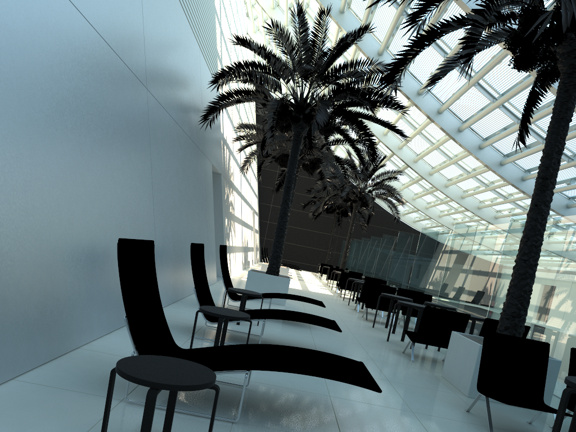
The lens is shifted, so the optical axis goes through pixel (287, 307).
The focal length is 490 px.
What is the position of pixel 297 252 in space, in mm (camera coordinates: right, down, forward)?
(688, -4035, 36364)

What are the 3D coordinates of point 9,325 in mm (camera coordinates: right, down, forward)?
(-2001, 134, 3520)

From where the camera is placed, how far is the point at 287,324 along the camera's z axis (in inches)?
342

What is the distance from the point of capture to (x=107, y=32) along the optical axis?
564cm

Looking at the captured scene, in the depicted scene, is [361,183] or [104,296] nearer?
[104,296]

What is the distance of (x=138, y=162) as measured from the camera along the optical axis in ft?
22.0

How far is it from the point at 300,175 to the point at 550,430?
32536mm

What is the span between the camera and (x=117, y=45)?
19.6 feet

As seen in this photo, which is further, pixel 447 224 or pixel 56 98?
pixel 447 224

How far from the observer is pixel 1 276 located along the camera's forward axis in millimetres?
3438

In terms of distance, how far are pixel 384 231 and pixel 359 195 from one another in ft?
40.4

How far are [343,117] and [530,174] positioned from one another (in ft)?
29.3

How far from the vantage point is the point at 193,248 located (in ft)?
20.0

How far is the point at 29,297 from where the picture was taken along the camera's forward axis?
380cm

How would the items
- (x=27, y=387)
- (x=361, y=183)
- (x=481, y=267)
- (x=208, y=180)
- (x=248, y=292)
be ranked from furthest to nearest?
(x=361, y=183) → (x=208, y=180) → (x=481, y=267) → (x=248, y=292) → (x=27, y=387)

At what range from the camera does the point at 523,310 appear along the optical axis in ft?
20.3

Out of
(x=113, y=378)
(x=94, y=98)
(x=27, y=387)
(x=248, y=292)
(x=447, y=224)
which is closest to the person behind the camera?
(x=113, y=378)

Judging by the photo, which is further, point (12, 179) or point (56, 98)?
point (56, 98)

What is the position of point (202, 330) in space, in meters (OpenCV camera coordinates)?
(-1.17, 0.32, 6.68)

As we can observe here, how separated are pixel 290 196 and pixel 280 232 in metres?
0.90

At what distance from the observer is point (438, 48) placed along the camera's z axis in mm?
14132

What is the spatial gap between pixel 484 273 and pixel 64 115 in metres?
8.57

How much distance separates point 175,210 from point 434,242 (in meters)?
8.13
